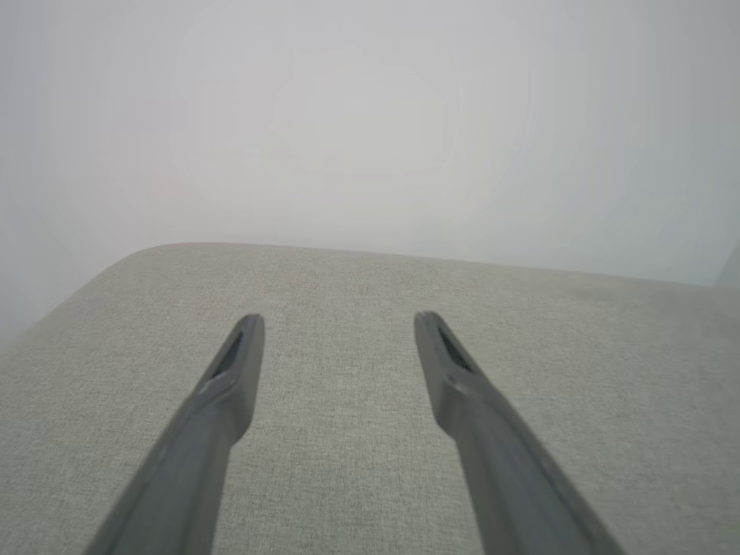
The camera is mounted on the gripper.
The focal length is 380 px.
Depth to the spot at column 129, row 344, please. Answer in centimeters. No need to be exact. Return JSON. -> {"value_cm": 32}
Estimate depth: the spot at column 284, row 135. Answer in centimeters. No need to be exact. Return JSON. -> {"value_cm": 62}
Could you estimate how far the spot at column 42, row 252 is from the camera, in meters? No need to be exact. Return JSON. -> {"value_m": 0.71}
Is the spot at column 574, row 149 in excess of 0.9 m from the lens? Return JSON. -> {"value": false}
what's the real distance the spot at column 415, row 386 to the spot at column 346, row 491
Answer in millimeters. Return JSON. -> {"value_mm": 95}
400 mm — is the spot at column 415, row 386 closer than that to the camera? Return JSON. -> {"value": true}
